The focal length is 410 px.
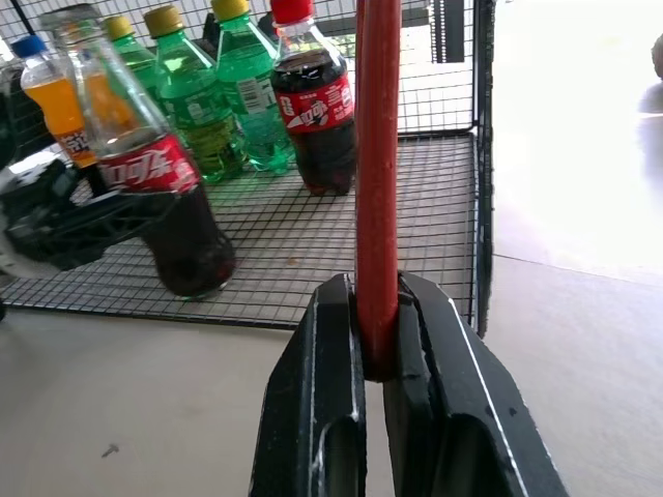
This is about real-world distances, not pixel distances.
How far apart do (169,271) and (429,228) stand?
0.190 meters

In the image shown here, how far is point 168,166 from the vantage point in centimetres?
25.0

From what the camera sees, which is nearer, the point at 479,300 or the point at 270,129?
the point at 479,300

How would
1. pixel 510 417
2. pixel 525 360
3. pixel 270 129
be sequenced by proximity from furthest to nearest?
1. pixel 270 129
2. pixel 525 360
3. pixel 510 417

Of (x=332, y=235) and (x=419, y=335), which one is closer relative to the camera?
(x=419, y=335)

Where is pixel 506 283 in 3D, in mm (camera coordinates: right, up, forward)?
(110, -22, 253)

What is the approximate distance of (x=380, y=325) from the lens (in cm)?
7.1

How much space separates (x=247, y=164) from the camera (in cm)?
42.7

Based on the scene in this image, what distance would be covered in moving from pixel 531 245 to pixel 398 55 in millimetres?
239

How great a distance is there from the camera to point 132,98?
0.240m

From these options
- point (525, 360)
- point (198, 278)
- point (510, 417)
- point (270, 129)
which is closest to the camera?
point (510, 417)

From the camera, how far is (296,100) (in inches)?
12.21

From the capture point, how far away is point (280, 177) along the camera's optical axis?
0.421m

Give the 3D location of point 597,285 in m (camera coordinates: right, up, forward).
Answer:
(0.158, -0.022, 0.238)

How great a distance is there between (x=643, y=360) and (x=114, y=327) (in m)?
0.324

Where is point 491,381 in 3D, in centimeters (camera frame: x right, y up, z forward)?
(2.5, -2.0, 6.3)

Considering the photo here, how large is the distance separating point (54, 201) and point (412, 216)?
0.248 metres

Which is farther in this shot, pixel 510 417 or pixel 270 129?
pixel 270 129

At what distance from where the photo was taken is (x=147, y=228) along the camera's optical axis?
249 millimetres

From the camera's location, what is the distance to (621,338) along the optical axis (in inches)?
8.26

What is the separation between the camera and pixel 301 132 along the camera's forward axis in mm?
324

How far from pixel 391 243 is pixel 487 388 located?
0.027 meters

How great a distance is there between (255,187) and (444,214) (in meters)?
0.193
